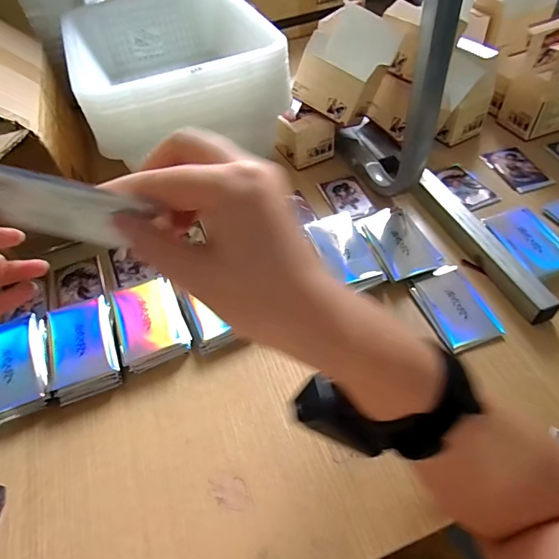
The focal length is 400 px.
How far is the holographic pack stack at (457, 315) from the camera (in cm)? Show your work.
Opposite edges: (429, 273), (481, 346)
Physical size ≈ 9.6 cm
Size in the image = √((481 − 429)² + (346 − 273)²) = 90 px
Distance = focal length × physical size / size in the image = 400 × 9.6 / 90 = 42.7 cm
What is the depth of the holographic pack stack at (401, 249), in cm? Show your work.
Opposite edges: (382, 209), (421, 275)
Physical size ≈ 9.2 cm
Size in the image = √((421 − 382)² + (275 − 209)²) = 77 px
Distance = focal length × physical size / size in the image = 400 × 9.2 / 77 = 47.8 cm
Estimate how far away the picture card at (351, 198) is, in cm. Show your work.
Opposite edges: (334, 179), (360, 218)
Physical size ≈ 6.5 cm
Size in the image = √((360 − 334)² + (218 − 179)²) = 47 px
Distance = focal length × physical size / size in the image = 400 × 6.5 / 47 = 55.3 cm
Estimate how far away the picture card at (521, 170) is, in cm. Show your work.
Opposite edges: (480, 156), (553, 183)
Physical size ≈ 11.1 cm
Size in the image = √((553 − 480)² + (183 − 156)²) = 78 px
Distance = focal length × physical size / size in the image = 400 × 11.1 / 78 = 56.9 cm
